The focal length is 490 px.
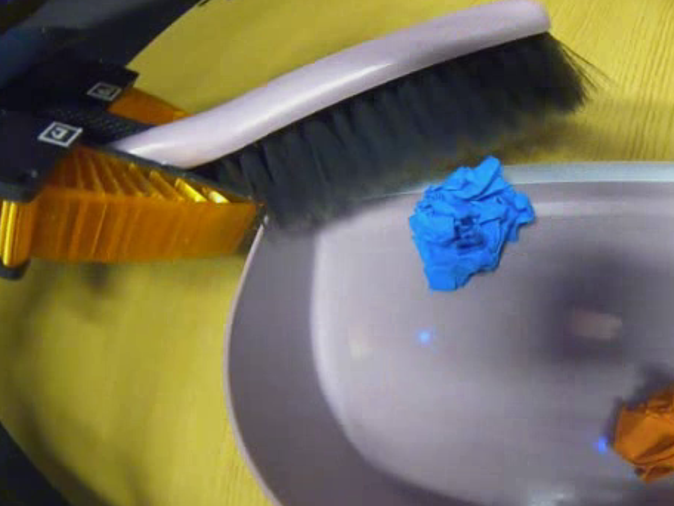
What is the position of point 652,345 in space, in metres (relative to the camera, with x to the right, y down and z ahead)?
(0.098, 0.031, 0.121)

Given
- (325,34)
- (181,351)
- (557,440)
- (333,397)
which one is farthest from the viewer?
(325,34)

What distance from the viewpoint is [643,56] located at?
0.653ft

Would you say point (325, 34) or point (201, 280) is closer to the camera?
point (201, 280)

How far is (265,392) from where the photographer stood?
0.495ft

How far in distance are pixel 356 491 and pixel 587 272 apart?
4.46 inches

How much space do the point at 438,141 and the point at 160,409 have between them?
0.700ft

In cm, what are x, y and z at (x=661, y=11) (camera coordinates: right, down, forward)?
(17.0, -18.9, 21.4)

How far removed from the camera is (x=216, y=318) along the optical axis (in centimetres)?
24.9

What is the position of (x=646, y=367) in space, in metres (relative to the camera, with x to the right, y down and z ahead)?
(0.095, 0.039, 0.120)

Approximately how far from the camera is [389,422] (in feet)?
0.509

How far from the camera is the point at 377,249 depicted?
0.607ft

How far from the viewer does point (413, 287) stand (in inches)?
6.77

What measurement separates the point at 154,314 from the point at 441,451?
212mm

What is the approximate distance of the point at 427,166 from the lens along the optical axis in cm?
16.6

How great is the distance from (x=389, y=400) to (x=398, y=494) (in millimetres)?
38

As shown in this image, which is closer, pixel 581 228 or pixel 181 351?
pixel 581 228

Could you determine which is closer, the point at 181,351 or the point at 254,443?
the point at 254,443

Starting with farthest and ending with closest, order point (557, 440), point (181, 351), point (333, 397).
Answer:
point (181, 351) > point (333, 397) > point (557, 440)

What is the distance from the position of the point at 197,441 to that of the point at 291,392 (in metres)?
0.101

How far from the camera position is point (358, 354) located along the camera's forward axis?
0.172 meters

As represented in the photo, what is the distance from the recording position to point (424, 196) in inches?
6.71

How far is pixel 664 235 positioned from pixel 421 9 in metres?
0.279
